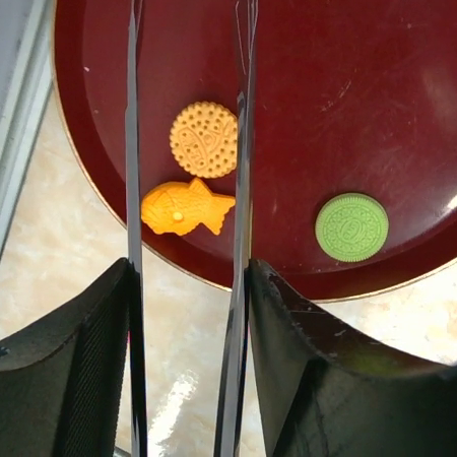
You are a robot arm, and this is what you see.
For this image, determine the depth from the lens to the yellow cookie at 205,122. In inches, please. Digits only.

11

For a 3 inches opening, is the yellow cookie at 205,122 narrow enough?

Yes.

